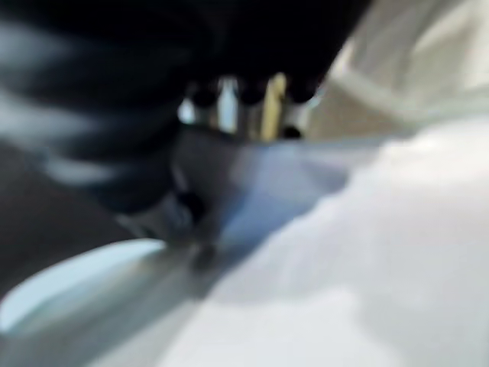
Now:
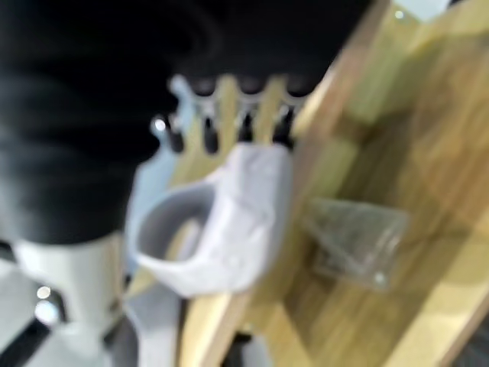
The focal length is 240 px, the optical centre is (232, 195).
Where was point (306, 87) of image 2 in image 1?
on the gripper
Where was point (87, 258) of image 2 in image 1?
moved
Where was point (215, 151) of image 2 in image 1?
moved
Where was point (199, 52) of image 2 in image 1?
on the gripper
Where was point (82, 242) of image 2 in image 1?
on the gripper
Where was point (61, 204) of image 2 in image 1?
on the gripper
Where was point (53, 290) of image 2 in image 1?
moved
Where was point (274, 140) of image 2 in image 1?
moved
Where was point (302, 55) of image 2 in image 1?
on the gripper
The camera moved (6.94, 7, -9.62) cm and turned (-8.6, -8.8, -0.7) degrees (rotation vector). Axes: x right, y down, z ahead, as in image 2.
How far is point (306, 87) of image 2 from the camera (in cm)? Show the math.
Same point in image 1: it moves with the camera, so can't triangulate
Estimated depth: about 8.9 cm
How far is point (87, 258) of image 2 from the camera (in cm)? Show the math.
Same point in image 1: it moved, so can't triangulate
Estimated depth: about 8.0 cm
